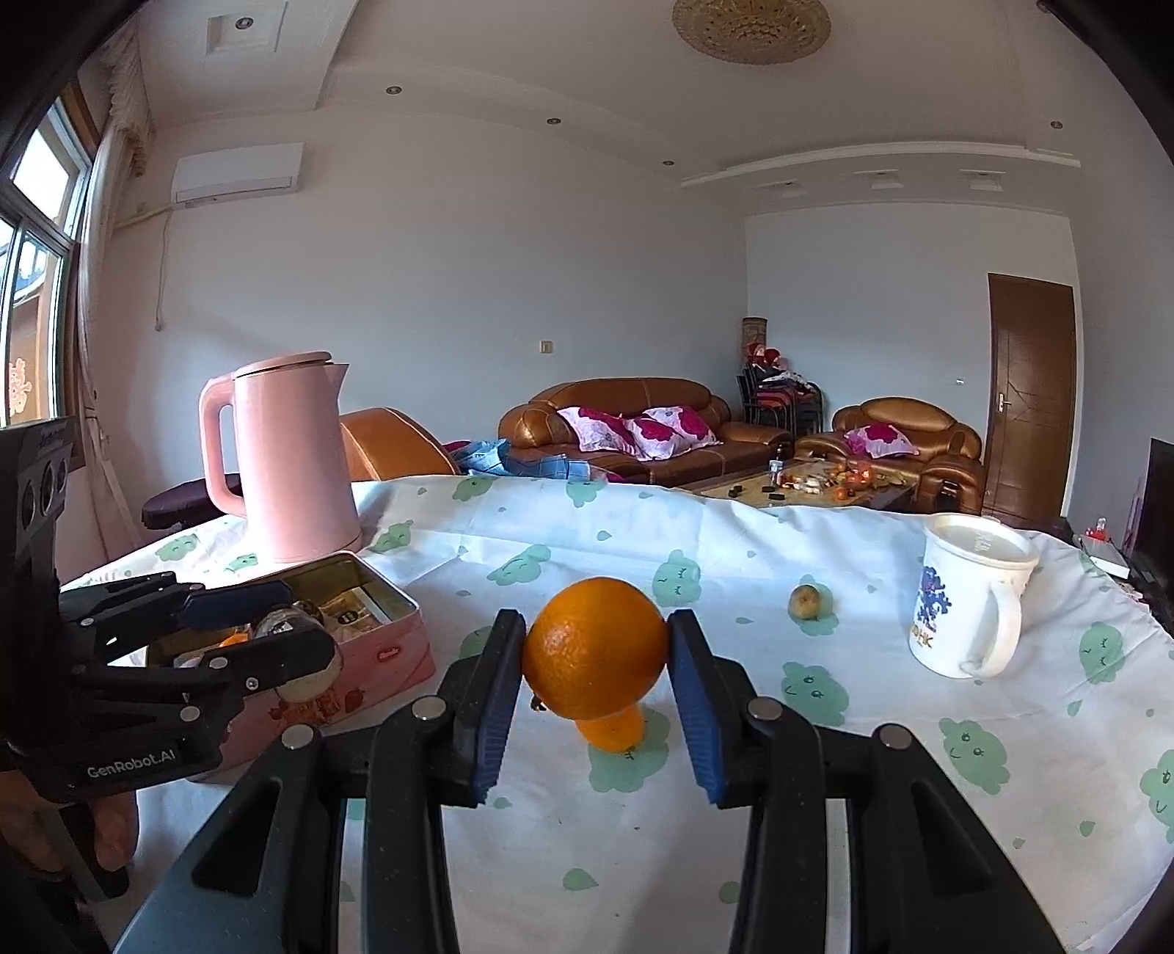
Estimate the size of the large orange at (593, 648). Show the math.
Physical size ≈ 3.5 cm
Edges: (548, 603), (642, 697)
Apparent size = √((642 − 548)² + (697 − 603)²) = 133 px
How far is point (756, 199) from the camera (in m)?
3.540
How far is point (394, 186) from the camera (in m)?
2.044
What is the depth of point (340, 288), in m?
2.049
